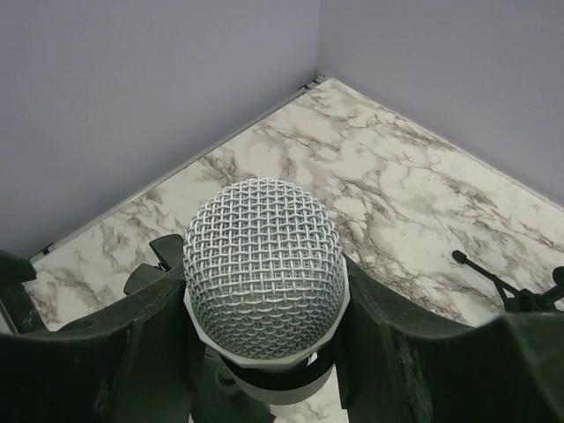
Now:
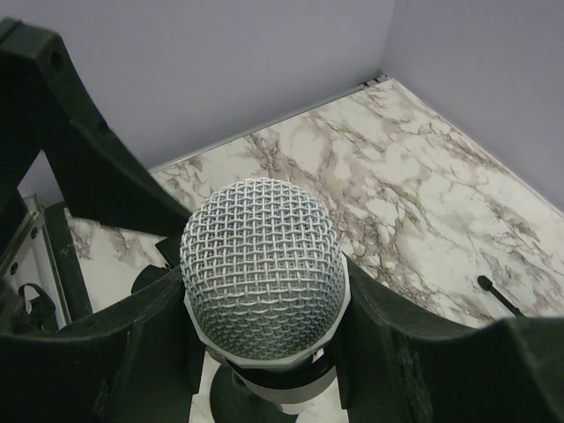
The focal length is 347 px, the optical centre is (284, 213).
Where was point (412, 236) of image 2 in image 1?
[384, 226]
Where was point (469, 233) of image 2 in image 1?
[434, 212]
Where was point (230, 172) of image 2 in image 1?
[192, 199]
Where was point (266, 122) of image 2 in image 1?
[217, 141]
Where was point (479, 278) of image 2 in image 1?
[453, 253]
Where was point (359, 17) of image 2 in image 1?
[288, 24]
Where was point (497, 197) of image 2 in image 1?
[451, 174]
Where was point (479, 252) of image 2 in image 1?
[448, 229]
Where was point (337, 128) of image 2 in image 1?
[289, 134]
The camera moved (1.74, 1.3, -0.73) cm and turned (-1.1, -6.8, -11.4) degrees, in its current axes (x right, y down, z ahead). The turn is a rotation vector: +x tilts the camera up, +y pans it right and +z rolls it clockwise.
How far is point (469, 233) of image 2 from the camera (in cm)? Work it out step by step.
In image 1: (434, 212)
Lens distortion: small
Corrected for the turn = (434, 212) rotated by (1.1, 6.8, 11.4) degrees = (483, 241)
Shift in x = 483 - 469 = 14 px
Pixels from centre = 483 - 284 = 199 px
Depth = (focal length * move right - pixels from centre * move ahead) / shift = (347 * 1.74 - 199 * (-0.73)) / 14 = (603.78 - (-145.27)) / 14 = 749.05 / 14 = 53.5 cm
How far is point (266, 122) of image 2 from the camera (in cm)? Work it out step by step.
In image 1: (217, 141)
Lens distortion: small
Corrected for the turn = (217, 141) rotated by (1.1, 6.8, 11.4) degrees = (274, 127)
Shift in x = 274 - 266 = 8 px, too small to triangulate
Depth: about 72.3 cm
